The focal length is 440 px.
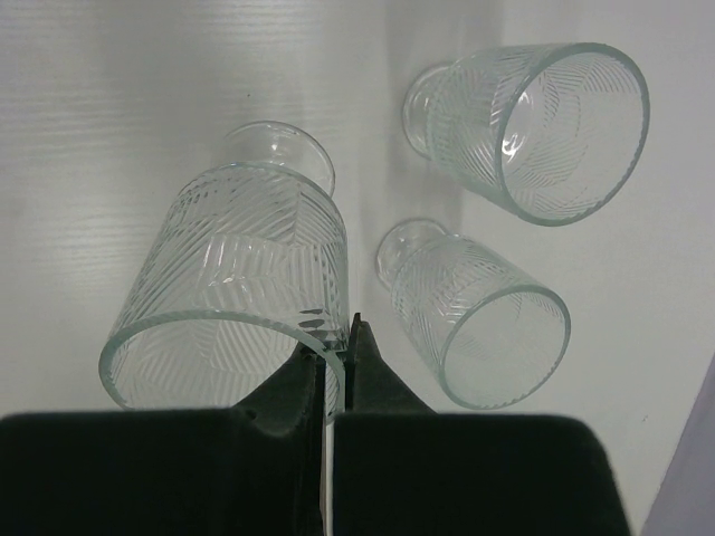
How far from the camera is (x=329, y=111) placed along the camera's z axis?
0.24 m

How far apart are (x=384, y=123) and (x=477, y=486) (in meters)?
0.25

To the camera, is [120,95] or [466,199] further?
[466,199]

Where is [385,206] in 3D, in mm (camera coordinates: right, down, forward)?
(16, -41, 278)

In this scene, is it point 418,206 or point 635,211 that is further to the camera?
point 635,211

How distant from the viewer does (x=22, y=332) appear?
0.25 m

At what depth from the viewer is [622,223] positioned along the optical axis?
33.6cm

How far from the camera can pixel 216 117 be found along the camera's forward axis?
23.2 cm

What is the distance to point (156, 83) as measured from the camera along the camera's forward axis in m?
0.22

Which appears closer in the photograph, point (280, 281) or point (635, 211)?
point (280, 281)

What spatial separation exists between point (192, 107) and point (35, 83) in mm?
70

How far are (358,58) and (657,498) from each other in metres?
0.61

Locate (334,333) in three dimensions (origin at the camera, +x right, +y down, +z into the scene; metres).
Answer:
(-0.007, 0.017, 0.122)

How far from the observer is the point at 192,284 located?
108 millimetres

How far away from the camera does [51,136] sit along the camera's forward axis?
21.5 centimetres

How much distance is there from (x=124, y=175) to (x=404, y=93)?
161mm

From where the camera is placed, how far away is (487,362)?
0.22 metres
